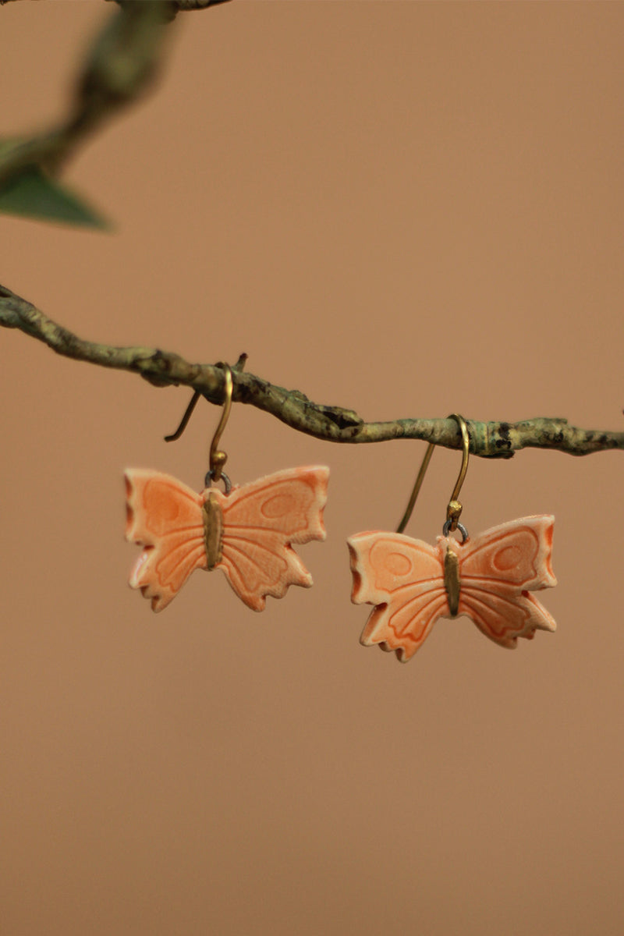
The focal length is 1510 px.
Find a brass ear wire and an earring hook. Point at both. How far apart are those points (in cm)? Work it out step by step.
Brass ear wire: pixel (214, 444), depth ~ 18.5 cm
Earring hook: pixel (459, 483), depth ~ 19.4 cm
Offset across the image ~ 3.1 cm
Depth offset = 19.4 - 18.5 = 0.9 cm
Total distance = sqrt(offset across the image**2 + depth offset**2) = sqrt(3.1**2 + 0.9**2) = 3.2 cm
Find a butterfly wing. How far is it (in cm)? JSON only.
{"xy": [163, 533], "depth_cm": 18.2}
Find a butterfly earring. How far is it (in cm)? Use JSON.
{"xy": [452, 576], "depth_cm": 19.4}
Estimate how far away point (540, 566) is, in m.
0.190
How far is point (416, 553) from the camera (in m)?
0.192
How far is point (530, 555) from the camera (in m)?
0.191
